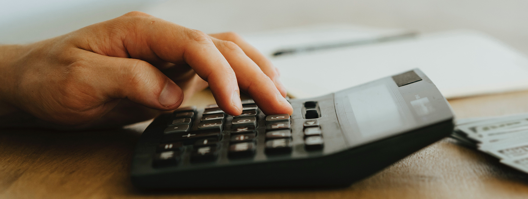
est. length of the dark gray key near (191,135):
0.034 m.
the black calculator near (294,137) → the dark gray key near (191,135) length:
0.059 m.
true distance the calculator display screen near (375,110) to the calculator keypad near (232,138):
0.082 m.
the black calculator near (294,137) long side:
0.165 m.
